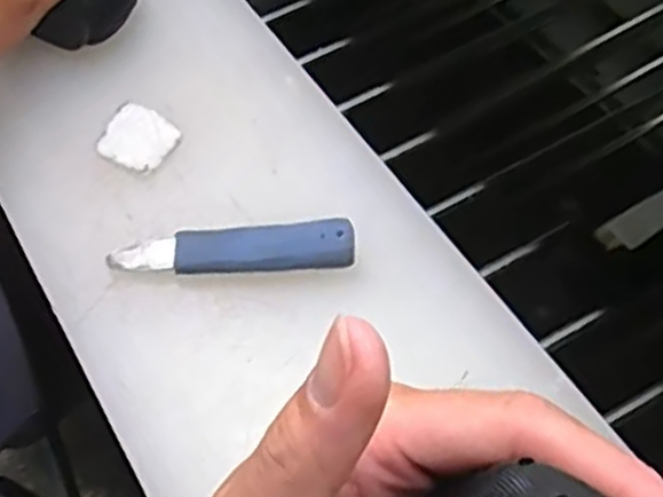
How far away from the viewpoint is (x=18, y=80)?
1.900 feet

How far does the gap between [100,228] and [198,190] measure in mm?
72

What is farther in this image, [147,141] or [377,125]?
[377,125]

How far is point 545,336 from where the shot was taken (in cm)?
57.3

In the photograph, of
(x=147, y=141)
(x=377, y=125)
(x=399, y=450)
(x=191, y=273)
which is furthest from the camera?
(x=377, y=125)

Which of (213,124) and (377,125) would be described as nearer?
(213,124)

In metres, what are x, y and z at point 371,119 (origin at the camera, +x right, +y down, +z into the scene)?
(0.033, -0.106, 0.681)

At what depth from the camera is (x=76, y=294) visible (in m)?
0.52

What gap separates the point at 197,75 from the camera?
2.058 ft

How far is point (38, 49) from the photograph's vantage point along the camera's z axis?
59.7 centimetres

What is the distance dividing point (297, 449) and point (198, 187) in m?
0.41

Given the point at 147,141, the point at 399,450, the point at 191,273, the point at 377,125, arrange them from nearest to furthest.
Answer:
the point at 399,450 → the point at 191,273 → the point at 147,141 → the point at 377,125

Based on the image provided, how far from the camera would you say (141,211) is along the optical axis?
22.14 inches

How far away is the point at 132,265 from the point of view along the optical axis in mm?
528

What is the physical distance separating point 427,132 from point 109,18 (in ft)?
0.87

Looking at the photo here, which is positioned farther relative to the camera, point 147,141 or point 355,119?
point 355,119

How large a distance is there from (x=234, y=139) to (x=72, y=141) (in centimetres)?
11.5

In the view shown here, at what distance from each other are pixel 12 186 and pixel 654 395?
445 mm

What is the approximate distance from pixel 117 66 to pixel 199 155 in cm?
11.4

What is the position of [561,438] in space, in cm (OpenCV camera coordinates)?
(5.5, 4.6, 20.1)

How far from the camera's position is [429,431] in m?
0.21

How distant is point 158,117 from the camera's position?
596 mm

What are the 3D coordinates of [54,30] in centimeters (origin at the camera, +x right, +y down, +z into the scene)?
(-20.4, -16.1, 60.0)
